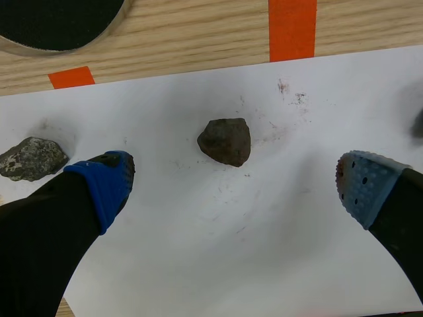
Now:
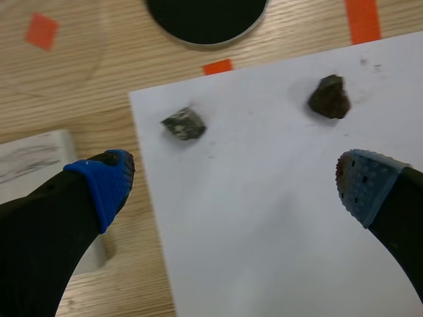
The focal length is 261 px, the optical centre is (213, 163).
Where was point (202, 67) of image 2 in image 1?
[48, 76]
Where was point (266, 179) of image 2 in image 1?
[149, 215]
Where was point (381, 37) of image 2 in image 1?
[314, 53]
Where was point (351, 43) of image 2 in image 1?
[270, 58]
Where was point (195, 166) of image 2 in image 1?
hidden
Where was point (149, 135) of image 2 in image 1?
out of view
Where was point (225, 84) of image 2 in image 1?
[86, 103]
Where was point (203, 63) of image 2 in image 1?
[48, 70]
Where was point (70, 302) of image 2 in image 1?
out of view
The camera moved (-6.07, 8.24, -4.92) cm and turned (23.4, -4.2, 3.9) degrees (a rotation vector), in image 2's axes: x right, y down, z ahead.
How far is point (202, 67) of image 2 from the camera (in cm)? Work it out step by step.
Same point in image 1: (48, 76)
Lens distortion: small
With the camera's turn undone = (48, 76) rotated by (-23.4, 4.2, -3.9) degrees = (78, 197)
Shift in y = 197 - 67 = 130 px
Pixels from centre = 197 - 163 = 34 px
Depth = (focal length × move down - pixels from centre × move ahead) / shift = (261 × 8.24 - 34 × (-4.92)) / 130 = (2150.64 - (-167.28)) / 130 = 2317.92 / 130 = 17.8 cm
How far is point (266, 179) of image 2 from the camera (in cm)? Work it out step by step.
Same point in image 1: (149, 215)
Lens distortion: small
With the camera's turn undone = (149, 215) rotated by (-23.4, 4.2, -3.9) degrees = (167, 346)
Shift in y = 346 - 179 = 167 px
Pixels from centre = 346 - 163 = 183 px
Depth = (focal length × move down - pixels from centre × move ahead) / shift = (261 × 8.24 - 183 × (-4.92)) / 167 = (2150.64 - (-900.36)) / 167 = 3051 / 167 = 18.3 cm
